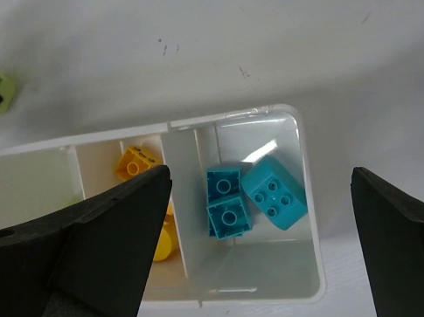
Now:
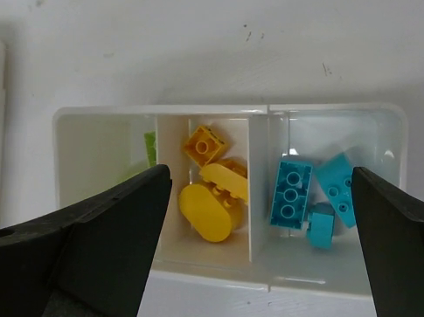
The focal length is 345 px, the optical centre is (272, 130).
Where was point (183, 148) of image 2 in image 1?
[115, 172]
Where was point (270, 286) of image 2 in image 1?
[201, 302]
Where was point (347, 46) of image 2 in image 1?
[260, 46]
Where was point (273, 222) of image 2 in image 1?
[211, 233]
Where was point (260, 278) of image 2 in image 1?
[192, 293]
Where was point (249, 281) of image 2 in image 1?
[181, 299]
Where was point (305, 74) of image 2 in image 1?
[224, 80]
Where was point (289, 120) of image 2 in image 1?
[216, 129]
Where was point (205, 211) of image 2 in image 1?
hidden
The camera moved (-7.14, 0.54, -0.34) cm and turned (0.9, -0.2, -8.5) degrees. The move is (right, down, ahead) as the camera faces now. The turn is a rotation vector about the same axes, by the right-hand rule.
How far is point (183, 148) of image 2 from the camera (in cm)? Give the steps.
Same point in image 1: (115, 172)
Lens distortion: small
Without the rotation = (115, 172) rotated by (-0.9, 0.2, 8.5) degrees = (111, 154)
Shift in x = 111 - 183 = -72 px
Pixels from centre = 111 - 272 = -161 px
Depth = (focal length * move right - pixels from centre * move ahead) / shift = (345 * (-7.14) - (-161) * (-0.34)) / (-72) = (-2463.3 - 54.74) / (-72) = -2518.04 / (-72) = 35.0 cm
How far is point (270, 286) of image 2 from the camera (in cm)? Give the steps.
Same point in image 1: (201, 302)
Lens distortion: small
Without the rotation = (201, 302) rotated by (-0.9, 0.2, 8.5) degrees = (176, 296)
Shift in x = 176 - 270 = -94 px
Pixels from centre = 176 - 272 = -96 px
Depth = (focal length * move right - pixels from centre * move ahead) / shift = (345 * (-7.14) - (-96) * (-0.34)) / (-94) = (-2463.3 - 32.64) / (-94) = -2495.94 / (-94) = 26.6 cm
